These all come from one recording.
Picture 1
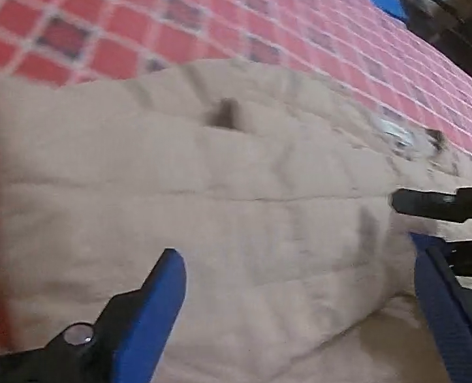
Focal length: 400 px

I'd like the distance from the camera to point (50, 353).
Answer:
7.5 cm
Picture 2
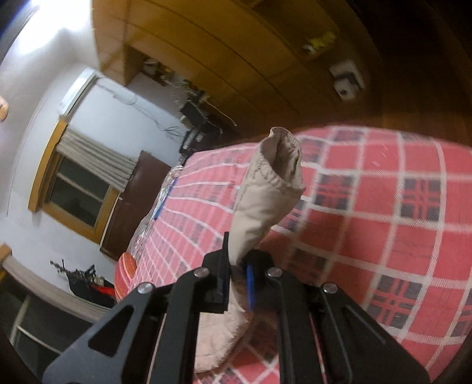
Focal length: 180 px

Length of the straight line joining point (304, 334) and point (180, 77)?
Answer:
331.7 cm
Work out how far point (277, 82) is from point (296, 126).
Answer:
55.8 cm
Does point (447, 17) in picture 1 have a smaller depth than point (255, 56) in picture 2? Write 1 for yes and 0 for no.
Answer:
0
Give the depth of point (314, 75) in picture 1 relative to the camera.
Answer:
43.0 cm
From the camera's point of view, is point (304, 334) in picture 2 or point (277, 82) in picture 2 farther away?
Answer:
Point (277, 82) in picture 2
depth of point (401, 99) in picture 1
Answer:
52.9 cm
